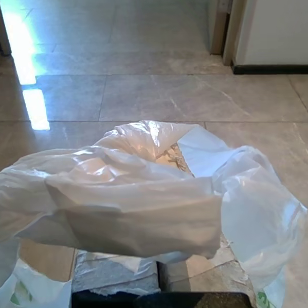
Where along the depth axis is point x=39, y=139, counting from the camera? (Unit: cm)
Roughly 121.2 cm.

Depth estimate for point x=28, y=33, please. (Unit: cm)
That's 197.7 cm.

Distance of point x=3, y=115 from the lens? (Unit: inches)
Maybe 52.3 in.

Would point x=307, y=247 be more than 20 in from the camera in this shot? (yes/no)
Yes

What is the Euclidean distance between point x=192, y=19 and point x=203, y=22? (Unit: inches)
Around 3.6 in.

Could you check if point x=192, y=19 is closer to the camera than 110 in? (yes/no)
Yes

